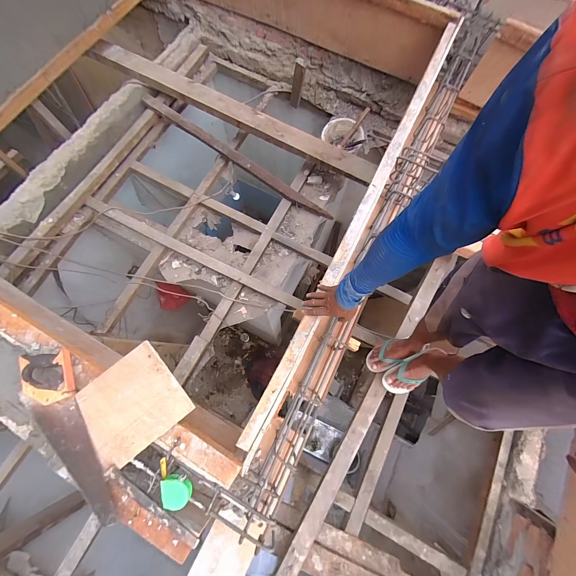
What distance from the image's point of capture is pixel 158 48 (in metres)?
2.045

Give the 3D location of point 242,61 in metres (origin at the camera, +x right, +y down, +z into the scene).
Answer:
(-0.308, -1.542, 1.772)

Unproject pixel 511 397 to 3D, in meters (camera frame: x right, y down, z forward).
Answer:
(0.450, 0.221, 0.525)

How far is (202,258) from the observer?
4.618 ft

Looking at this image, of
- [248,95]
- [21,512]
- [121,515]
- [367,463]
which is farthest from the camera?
[248,95]

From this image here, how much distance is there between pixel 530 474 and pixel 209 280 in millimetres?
1729

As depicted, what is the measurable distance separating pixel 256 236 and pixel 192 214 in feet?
1.342

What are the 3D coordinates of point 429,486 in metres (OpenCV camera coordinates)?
(0.836, 1.168, 1.536)

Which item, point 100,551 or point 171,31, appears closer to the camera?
point 100,551

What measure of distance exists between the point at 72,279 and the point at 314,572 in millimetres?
2111

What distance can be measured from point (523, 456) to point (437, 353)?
0.663 metres

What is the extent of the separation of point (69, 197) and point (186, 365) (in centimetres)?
116.0

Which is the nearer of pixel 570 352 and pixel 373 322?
pixel 570 352

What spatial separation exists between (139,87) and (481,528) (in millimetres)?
2791

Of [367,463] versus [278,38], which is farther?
[278,38]

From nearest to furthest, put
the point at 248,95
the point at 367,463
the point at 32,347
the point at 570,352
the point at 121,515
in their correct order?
the point at 570,352
the point at 121,515
the point at 32,347
the point at 367,463
the point at 248,95

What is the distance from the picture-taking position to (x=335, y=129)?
1.573 meters

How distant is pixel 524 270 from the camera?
28.0 centimetres

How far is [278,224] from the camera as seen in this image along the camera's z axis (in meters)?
1.528

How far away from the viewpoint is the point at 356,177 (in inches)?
55.22

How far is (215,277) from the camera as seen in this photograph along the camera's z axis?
4.760ft

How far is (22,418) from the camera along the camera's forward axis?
668mm

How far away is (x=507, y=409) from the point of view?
536mm
